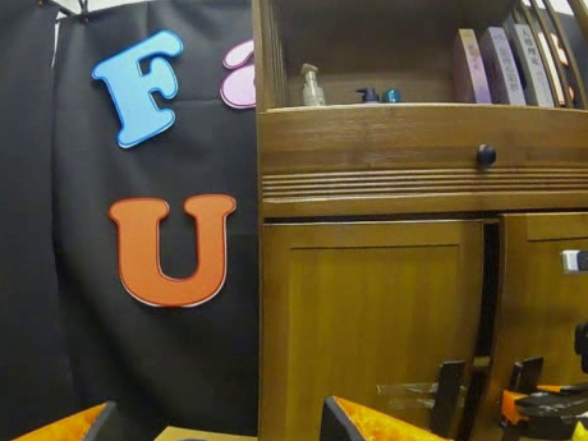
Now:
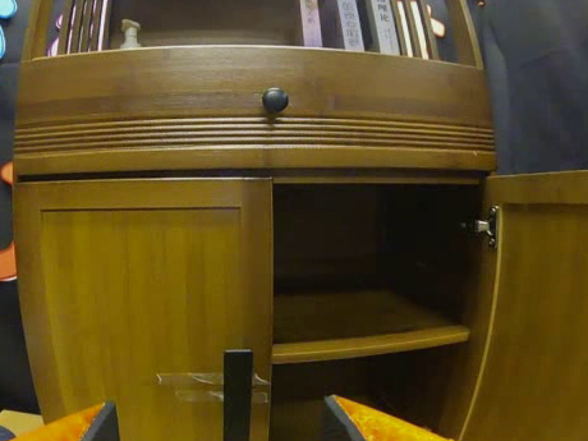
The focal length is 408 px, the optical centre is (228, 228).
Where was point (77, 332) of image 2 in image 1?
[313, 354]
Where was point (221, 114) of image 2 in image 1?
[441, 166]
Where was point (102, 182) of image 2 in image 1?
[348, 224]
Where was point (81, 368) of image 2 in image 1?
[310, 386]
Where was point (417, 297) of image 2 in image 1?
hidden
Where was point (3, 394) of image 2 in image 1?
[167, 412]
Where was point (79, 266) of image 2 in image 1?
[324, 297]
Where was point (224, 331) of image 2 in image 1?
[440, 351]
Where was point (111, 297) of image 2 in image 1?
[349, 323]
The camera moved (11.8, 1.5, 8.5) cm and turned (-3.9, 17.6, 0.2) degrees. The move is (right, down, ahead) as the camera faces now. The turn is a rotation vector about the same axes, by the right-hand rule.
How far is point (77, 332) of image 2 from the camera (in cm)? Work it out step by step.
In image 1: (313, 354)
Lens distortion: too large to triangulate
Depth by eye ~ 40.7 cm
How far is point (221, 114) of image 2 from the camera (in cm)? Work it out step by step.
In image 1: (441, 166)
Lens distortion: too large to triangulate
Depth by eye ~ 39.8 cm
